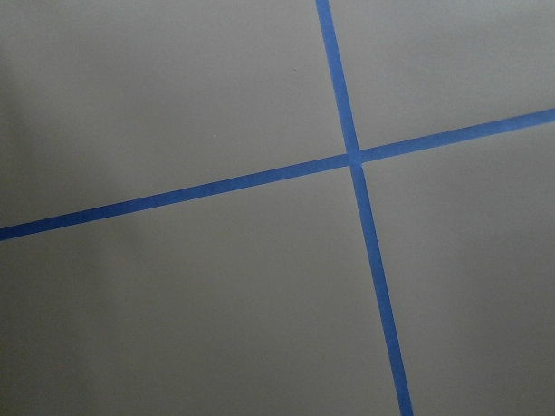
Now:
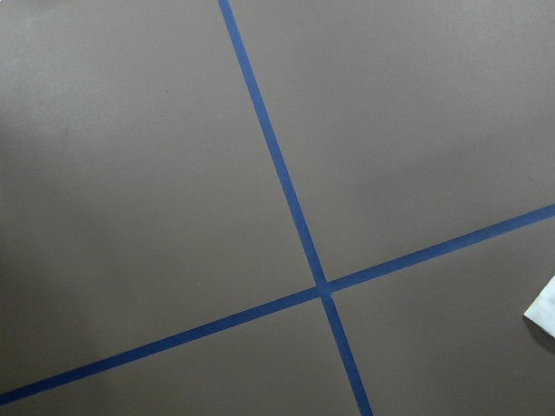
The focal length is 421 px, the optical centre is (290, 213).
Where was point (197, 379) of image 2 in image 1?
[204, 238]
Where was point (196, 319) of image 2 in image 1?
[207, 174]
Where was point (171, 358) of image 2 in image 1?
[177, 213]
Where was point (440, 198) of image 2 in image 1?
[503, 70]
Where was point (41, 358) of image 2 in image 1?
[31, 198]
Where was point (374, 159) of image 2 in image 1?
[435, 12]
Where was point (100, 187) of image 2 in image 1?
[105, 8]
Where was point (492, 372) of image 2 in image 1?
[522, 265]
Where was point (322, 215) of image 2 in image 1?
[365, 72]
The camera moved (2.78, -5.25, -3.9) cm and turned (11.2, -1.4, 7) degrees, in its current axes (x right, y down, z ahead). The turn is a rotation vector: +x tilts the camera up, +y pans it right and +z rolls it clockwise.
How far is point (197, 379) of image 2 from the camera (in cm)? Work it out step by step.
In image 1: (204, 238)
Lens distortion: small
Without the rotation = (204, 238) rotated by (-11.2, 1.4, -7) degrees = (221, 332)
Disparity in y = 332 - 379 = -47 px
Pixels from centre = 332 - 213 = 119 px
Depth = (focal length * move down - pixels from centre * move ahead) / disparity = (421 * (-5.25) - 119 * (-3.9)) / (-47) = (-2210.25 - (-464.1)) / (-47) = -1746.15 / (-47) = 37.2 cm
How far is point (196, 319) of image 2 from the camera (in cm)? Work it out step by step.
In image 1: (207, 174)
Lens distortion: small
Without the rotation = (207, 174) rotated by (-11.2, 1.4, -7) degrees = (218, 266)
Disparity in y = 266 - 319 = -53 px
Pixels from centre = 266 - 213 = 53 px
Depth = (focal length * move down - pixels from centre * move ahead) / disparity = (421 * (-5.25) - 53 * (-3.9)) / (-53) = (-2210.25 - (-206.7)) / (-53) = -2003.55 / (-53) = 37.8 cm
